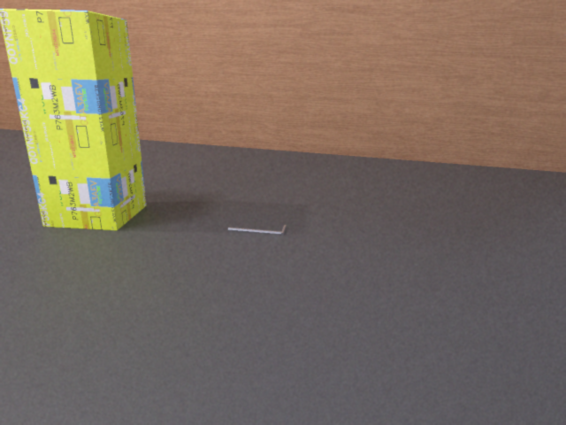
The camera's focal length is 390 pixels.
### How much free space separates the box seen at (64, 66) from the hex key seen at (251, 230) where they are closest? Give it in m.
0.122

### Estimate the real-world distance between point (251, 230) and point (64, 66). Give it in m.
0.247

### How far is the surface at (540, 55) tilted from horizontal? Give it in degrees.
90

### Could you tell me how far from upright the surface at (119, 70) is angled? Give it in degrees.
0

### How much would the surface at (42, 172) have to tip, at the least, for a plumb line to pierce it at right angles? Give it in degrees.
90

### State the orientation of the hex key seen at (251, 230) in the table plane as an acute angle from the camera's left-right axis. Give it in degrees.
8

